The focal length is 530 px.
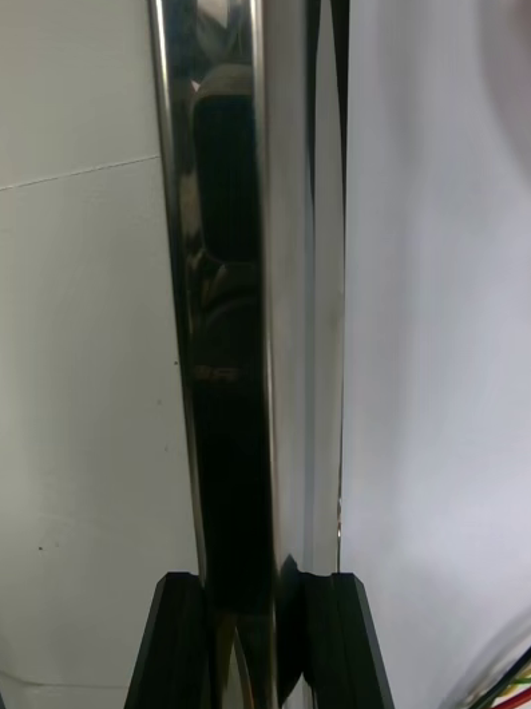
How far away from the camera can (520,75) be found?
2.97 inches

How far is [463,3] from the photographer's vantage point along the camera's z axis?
0.072 m

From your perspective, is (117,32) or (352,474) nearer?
(117,32)

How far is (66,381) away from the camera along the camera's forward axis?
10.5cm

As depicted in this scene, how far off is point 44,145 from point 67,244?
0.056 feet

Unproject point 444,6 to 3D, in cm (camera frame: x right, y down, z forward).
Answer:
(2.6, -5.0, 7.3)

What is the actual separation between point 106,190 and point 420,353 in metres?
0.062

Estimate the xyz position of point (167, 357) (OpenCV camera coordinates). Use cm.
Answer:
(-1.9, 0.1, 10.1)

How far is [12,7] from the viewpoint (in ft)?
0.258

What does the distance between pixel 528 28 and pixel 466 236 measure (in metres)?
0.030

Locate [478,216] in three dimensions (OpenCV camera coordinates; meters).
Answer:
(0.034, -0.022, 0.084)

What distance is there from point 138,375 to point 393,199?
0.187 ft

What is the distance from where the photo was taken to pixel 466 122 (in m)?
0.078

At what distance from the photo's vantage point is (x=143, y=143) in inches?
3.36

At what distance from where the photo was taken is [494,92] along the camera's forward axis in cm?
7.7

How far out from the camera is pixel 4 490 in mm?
118

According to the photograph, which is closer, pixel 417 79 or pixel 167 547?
pixel 417 79

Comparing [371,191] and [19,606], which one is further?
[19,606]

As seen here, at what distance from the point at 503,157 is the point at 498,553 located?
0.078 meters

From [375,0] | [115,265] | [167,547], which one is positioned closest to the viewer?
[375,0]

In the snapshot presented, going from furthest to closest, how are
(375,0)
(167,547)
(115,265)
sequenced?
(167,547), (115,265), (375,0)

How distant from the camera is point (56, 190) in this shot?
9.0 cm

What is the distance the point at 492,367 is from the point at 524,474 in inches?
0.94
